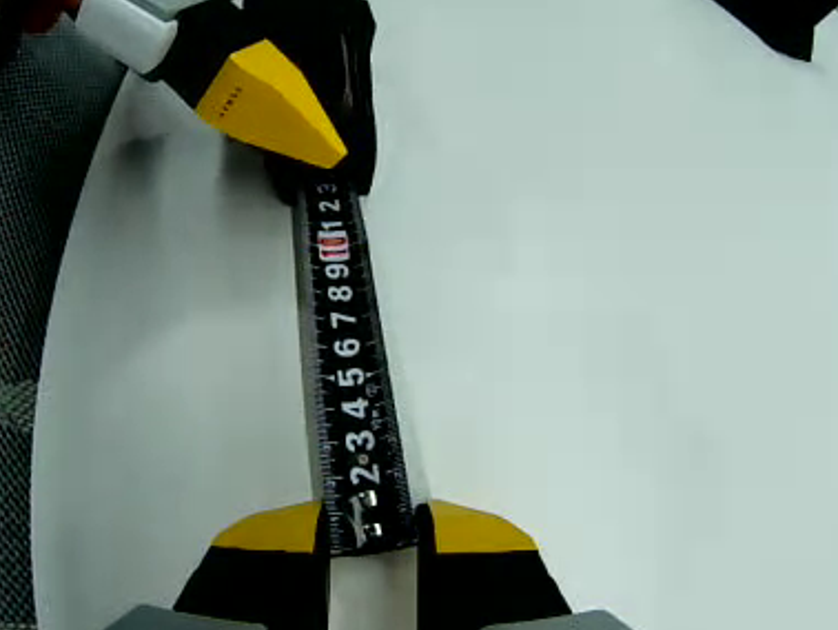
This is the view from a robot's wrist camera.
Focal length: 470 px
- Compute the depth of the tape measure near (366, 504) in camera coordinates.
1: 34.2 cm
2: 10.5 cm
3: 15.6 cm
4: 23.1 cm
- 2
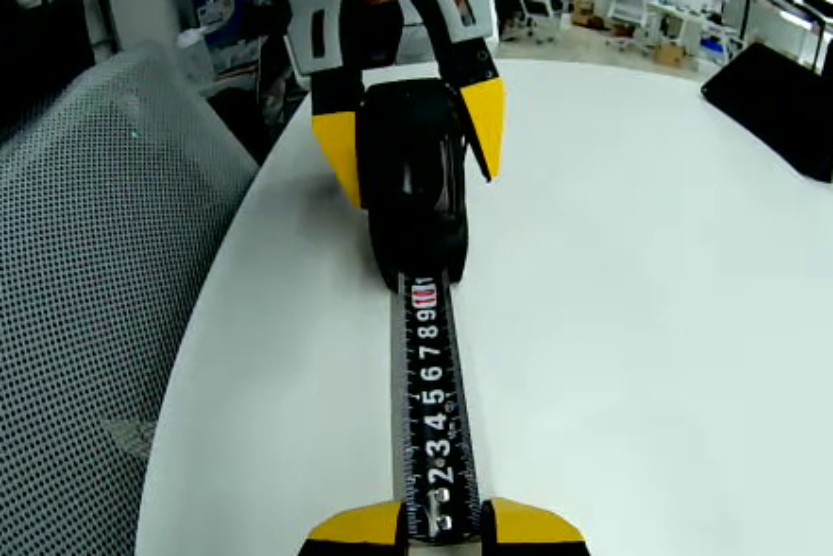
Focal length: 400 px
- Compute the depth of the tape measure near (435, 434) in camera coordinates.
1: 7.8 cm
2: 13.1 cm
- 2
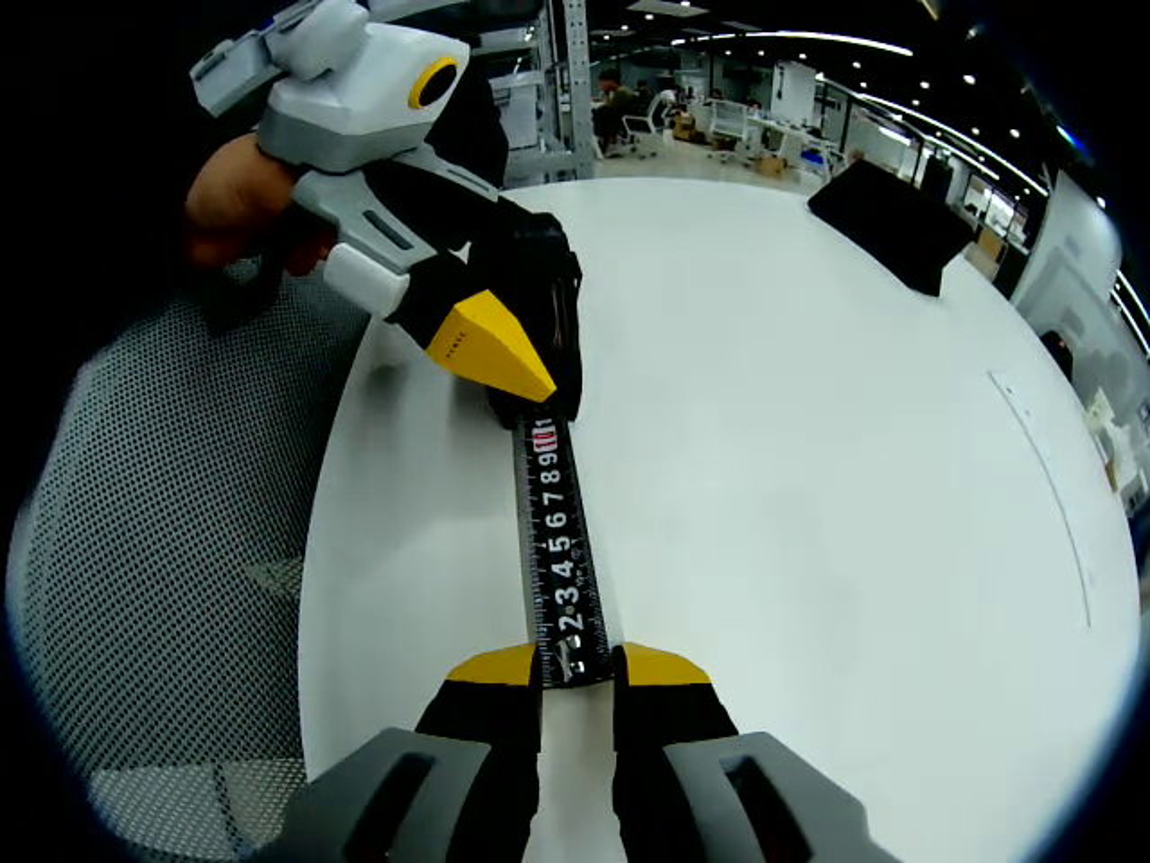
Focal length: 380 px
- Compute the depth of the tape measure near (552, 525) in camera coordinates.
1: 23.5 cm
2: 13.2 cm
- 2
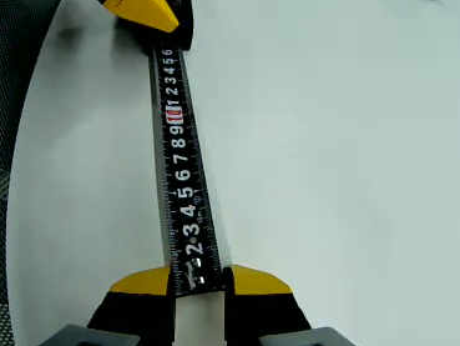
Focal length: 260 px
- Compute the depth of the tape measure near (188, 225) in camera coordinates.
1: 37.2 cm
2: 21.0 cm
3: 11.8 cm
4: 66.1 cm
- 3
